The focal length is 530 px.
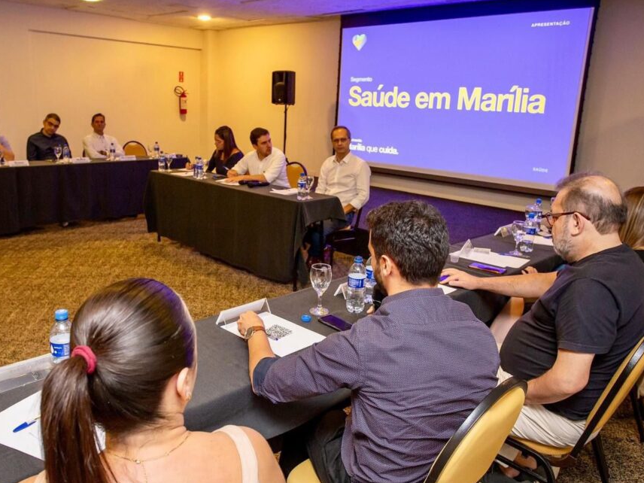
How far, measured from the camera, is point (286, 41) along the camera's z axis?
934cm

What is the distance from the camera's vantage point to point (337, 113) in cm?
876

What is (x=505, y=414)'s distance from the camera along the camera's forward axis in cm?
119

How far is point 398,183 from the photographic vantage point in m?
8.47

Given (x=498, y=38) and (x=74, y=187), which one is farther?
(x=498, y=38)

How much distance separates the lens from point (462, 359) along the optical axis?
1196 millimetres

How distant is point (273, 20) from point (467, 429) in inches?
354

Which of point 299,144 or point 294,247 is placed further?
point 299,144

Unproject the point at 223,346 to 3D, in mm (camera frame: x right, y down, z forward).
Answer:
(-308, 329, 1642)

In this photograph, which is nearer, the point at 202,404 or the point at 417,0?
the point at 202,404

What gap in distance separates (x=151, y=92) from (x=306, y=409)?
31.0 feet

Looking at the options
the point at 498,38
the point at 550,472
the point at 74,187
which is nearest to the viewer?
the point at 550,472

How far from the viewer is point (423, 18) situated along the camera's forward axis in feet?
24.8

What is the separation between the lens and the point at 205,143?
10.9 metres

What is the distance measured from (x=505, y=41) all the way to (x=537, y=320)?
5.92 m

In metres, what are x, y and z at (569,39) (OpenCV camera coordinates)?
(2.92, -2.39, 6.37)

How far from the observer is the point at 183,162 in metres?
7.14

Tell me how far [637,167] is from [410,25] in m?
3.62

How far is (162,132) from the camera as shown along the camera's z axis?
10.2m

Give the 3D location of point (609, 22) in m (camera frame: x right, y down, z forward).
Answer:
(3.31, -2.53, 6.23)

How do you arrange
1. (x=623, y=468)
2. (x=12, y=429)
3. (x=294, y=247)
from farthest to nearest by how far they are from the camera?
(x=294, y=247), (x=623, y=468), (x=12, y=429)

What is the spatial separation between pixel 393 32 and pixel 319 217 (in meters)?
4.73

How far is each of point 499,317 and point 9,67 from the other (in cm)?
836
